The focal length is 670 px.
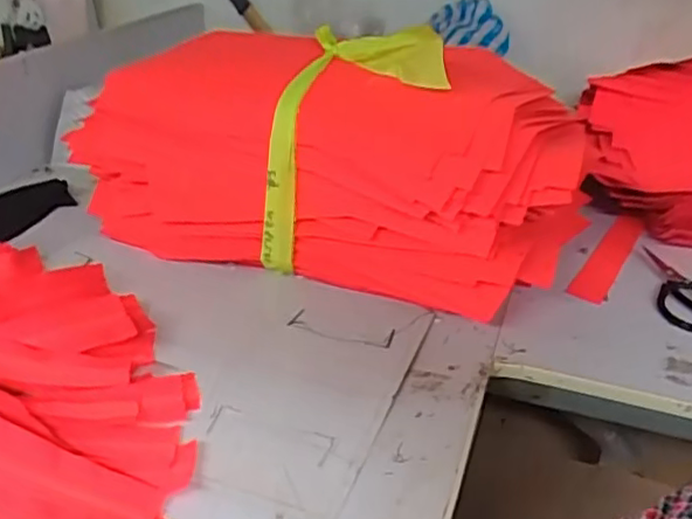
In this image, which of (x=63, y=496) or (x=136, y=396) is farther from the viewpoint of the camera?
(x=136, y=396)

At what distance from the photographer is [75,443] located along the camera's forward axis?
0.60 m

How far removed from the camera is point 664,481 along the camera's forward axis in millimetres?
1291

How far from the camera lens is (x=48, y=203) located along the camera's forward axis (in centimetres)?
109.3

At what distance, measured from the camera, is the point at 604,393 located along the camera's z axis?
0.72 metres

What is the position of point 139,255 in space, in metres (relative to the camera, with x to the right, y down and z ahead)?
(-0.292, -0.006, 0.941)

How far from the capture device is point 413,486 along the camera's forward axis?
23.35 inches

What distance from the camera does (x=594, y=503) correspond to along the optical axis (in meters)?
1.26

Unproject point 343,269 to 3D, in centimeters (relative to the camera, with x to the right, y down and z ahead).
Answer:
(-0.4, 1.2, 82.2)

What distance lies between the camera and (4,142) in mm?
1285

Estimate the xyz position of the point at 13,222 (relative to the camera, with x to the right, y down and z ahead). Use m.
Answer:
(-0.550, -0.061, 1.095)

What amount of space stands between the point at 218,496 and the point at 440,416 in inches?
9.09

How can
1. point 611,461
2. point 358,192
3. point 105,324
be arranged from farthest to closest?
point 611,461
point 358,192
point 105,324

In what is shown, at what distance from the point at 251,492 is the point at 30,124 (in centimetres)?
97.0

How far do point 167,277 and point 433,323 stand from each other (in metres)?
0.36

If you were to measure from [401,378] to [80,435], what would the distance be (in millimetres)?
324

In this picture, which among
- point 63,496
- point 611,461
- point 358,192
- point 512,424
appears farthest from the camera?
point 512,424

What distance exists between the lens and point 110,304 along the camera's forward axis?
0.75 meters

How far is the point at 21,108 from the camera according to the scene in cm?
123.5

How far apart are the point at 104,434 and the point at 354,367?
265mm

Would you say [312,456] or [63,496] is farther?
[312,456]

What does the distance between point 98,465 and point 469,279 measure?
438mm

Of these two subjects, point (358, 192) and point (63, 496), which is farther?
point (358, 192)
